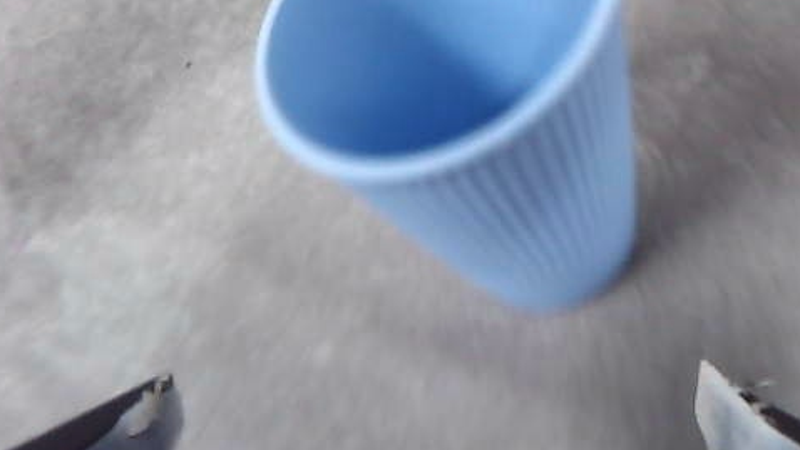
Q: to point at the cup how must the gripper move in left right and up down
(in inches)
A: Left: 0.0 in / up: 1.8 in
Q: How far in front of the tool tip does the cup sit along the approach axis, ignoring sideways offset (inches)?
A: About 4.2 in
